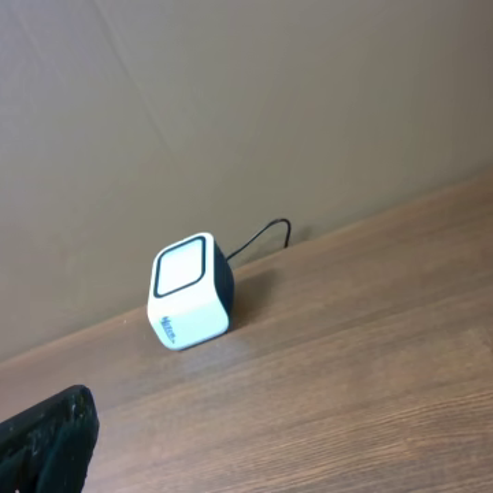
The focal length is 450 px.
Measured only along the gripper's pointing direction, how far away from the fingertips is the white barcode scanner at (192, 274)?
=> It's 388mm.
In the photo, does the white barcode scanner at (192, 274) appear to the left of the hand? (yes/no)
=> Yes
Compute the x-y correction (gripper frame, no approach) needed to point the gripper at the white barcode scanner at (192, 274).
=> Go 142mm left and 177mm down.
